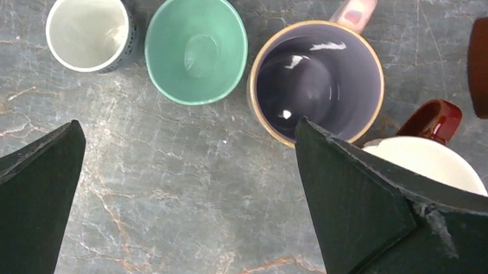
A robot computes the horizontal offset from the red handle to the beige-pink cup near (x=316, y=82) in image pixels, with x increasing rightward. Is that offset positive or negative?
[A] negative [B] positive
[A] negative
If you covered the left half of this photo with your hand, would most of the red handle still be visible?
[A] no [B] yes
[B] yes
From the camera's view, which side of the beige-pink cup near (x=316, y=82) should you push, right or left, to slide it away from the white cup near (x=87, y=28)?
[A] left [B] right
[A] left
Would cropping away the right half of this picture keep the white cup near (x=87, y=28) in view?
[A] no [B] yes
[B] yes
